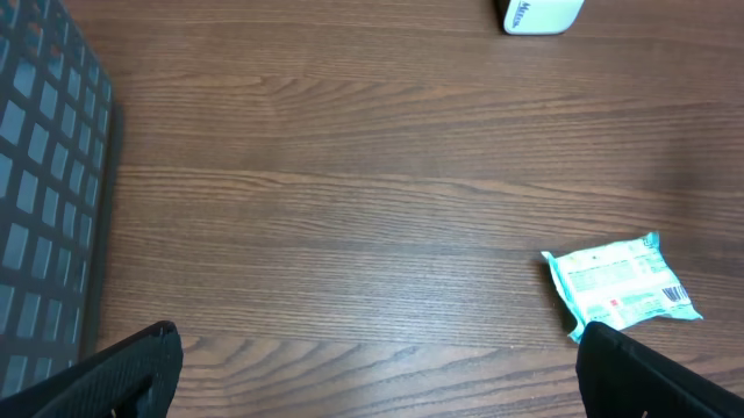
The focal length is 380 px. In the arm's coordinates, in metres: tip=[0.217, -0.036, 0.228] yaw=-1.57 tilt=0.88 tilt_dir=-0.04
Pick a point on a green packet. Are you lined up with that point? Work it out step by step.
Green packet: at (619, 286)
Where the gripper would land if it went straight down: (353, 368)
Error right in the picture: about 0.233 m
Error up in the picture: about 0.069 m
Picture right, in the arm's axes = (cos(yaw), sin(yaw)) = (cos(-1.57), sin(-1.57)) = (0.001, -1.000)
Picture up, in the arm's axes = (-sin(yaw), cos(yaw)) = (1.000, 0.001)
Move = error right * picture right + error up * picture up = 0.233 * (0.001, -1.000) + 0.069 * (1.000, 0.001) = (0.069, -0.233) m
Goal = tip + move = (0.217, -0.036) + (0.069, -0.233) = (0.286, -0.269) m
Length of the move = sqrt(0.069^2 + (-0.233)^2) = 0.243 m
Lined up (within 0.02 m)? 0.243 >= 0.02, so no
